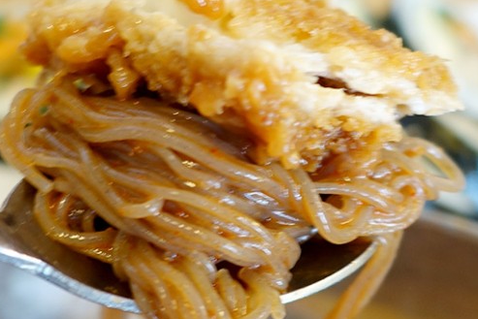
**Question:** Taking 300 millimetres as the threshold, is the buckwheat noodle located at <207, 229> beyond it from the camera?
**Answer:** No.

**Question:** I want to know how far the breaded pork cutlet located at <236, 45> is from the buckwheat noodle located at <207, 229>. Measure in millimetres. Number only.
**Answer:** 27

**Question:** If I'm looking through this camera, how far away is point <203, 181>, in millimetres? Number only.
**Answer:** 179

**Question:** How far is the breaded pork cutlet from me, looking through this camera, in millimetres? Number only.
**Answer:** 169

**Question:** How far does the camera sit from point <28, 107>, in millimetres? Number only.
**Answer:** 185

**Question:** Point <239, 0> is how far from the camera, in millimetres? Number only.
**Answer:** 175

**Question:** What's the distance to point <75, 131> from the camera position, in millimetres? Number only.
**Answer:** 183

